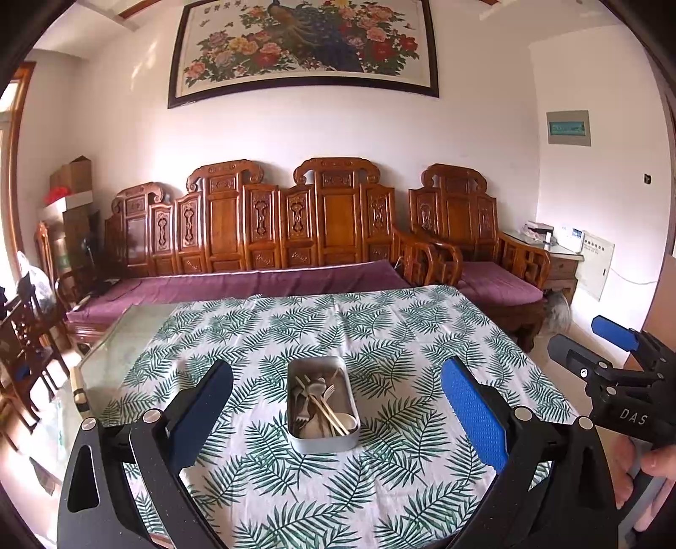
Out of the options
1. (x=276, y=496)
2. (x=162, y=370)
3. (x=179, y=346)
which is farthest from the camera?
(x=179, y=346)

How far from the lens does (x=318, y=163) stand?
4.645 feet

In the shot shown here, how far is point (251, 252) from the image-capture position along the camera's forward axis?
1.495 meters

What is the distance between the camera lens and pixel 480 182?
4.969ft

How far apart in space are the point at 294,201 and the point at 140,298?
1.065 meters

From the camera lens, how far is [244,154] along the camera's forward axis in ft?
4.504

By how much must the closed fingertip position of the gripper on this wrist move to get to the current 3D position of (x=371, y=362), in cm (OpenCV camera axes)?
(8.2, 14.6, 47.5)

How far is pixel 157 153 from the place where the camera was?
126.4cm

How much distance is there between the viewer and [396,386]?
0.531m

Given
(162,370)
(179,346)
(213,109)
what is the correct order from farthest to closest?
(213,109)
(179,346)
(162,370)

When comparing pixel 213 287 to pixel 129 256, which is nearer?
pixel 213 287

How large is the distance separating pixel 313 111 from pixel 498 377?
5.267 ft

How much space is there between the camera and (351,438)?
37.3 centimetres

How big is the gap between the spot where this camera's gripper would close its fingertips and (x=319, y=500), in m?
0.336

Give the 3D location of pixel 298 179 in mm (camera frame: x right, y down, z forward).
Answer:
(-230, -644, 1441)

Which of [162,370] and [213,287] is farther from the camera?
[213,287]

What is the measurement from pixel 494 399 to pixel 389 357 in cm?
56.4

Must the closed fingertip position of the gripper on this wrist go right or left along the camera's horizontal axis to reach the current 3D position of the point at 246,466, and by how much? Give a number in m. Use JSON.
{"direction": "left", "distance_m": 0.155}

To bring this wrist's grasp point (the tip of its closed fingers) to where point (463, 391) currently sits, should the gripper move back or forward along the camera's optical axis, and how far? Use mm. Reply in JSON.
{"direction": "back", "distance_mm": 36}

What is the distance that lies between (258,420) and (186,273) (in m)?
1.358

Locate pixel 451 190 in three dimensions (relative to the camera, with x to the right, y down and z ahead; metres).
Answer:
(0.753, -0.642, 1.522)

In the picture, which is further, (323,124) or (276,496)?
(323,124)

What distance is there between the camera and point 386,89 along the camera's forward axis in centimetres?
127.5

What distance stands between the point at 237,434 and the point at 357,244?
1293mm

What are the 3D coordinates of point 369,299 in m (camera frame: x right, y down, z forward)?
(0.113, 0.041, 0.906)

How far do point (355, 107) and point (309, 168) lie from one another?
507 millimetres

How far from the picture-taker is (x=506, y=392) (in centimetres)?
47.1
